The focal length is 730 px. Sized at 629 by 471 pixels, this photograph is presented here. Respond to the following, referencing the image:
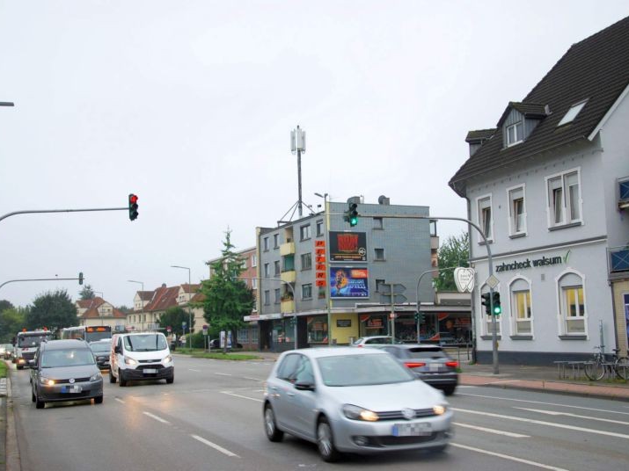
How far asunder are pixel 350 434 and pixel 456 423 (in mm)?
4946

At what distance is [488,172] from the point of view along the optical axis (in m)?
33.8

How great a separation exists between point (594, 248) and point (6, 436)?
22417 mm

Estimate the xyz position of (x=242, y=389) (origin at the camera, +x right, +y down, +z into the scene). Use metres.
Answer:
(-2.32, 4.97, 23.49)

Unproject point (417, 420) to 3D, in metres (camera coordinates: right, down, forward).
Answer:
(1.28, 2.31, 9.13)

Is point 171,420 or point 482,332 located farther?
point 482,332

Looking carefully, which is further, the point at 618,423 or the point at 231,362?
the point at 231,362

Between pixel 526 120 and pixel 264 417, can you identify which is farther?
pixel 526 120

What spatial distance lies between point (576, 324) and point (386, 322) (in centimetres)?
3284

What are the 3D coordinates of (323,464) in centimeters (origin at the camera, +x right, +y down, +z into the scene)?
(12, 303, 967)

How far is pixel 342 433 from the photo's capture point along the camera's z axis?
30.3 feet

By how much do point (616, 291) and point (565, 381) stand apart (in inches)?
222

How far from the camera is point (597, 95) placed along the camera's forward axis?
29.6 meters

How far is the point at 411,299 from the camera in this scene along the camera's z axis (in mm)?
64784

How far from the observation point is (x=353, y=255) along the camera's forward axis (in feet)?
207

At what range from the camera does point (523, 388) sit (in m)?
21.7

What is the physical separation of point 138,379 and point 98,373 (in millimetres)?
6568

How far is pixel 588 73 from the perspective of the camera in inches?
1270

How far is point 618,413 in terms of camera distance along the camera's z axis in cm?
1555

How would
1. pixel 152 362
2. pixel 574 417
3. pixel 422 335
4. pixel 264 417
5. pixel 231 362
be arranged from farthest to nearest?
pixel 422 335 > pixel 231 362 > pixel 152 362 > pixel 574 417 > pixel 264 417

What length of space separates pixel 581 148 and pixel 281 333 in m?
44.8

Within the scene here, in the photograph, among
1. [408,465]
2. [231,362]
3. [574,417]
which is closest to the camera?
[408,465]

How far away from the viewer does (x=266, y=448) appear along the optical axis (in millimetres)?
11106
